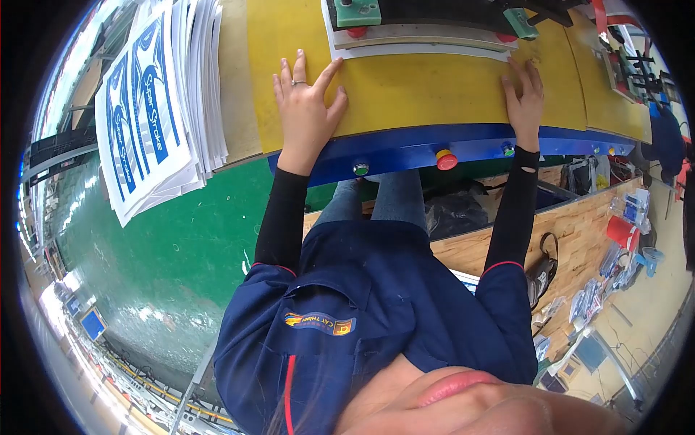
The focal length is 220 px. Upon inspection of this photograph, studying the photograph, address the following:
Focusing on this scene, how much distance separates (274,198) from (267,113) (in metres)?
0.13

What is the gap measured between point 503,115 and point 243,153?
441 millimetres

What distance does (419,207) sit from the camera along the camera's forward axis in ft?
2.09

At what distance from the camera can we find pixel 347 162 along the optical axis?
1.264 ft

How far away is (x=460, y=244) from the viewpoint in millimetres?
693

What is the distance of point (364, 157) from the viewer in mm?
374

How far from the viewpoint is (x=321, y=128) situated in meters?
0.28

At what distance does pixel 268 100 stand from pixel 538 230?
37.61 inches

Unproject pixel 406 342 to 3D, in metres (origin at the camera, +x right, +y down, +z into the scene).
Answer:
(0.045, 0.123, 0.198)

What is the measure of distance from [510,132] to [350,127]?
11.34 inches

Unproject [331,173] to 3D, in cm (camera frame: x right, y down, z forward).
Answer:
(-5.6, -8.8, 40.7)

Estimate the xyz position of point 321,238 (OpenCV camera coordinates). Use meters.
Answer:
(-0.094, 0.042, 0.520)

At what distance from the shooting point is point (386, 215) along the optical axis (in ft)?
2.05

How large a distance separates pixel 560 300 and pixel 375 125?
1438 millimetres

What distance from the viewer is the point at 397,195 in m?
0.64

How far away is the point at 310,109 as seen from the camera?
0.846ft

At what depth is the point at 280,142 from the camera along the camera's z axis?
30.9 centimetres
